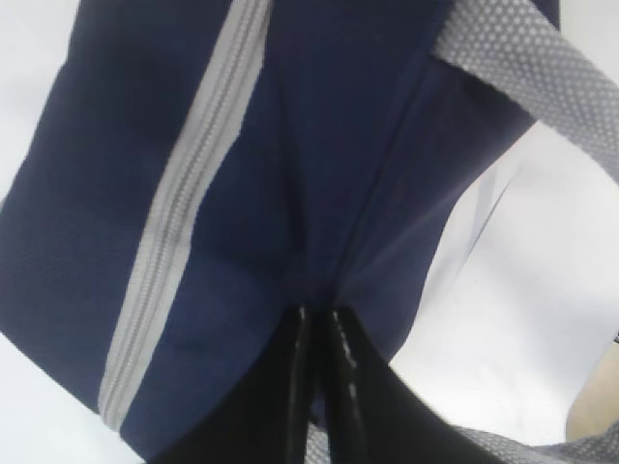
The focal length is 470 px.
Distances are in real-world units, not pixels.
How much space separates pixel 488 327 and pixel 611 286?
0.259ft

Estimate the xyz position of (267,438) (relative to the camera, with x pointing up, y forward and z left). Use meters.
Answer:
(-0.031, 0.066, 0.006)

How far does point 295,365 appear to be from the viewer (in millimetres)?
89

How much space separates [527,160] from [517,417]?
0.176 m

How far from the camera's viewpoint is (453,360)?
340 millimetres

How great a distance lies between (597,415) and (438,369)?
102 millimetres

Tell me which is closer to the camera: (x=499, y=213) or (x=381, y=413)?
(x=381, y=413)

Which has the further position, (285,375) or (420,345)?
(420,345)

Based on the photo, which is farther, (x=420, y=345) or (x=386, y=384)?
(x=420, y=345)

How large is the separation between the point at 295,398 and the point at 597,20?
0.999 feet

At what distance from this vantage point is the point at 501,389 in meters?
0.332

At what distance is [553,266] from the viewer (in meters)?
0.311

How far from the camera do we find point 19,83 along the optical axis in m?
0.417

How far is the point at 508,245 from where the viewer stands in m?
0.317

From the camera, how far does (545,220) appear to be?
309mm

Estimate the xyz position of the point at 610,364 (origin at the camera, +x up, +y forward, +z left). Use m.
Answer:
(-0.095, 0.307, -0.193)

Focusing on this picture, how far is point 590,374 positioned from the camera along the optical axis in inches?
12.32

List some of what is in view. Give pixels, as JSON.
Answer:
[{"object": "grey zipper band", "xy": [179, 217]}]
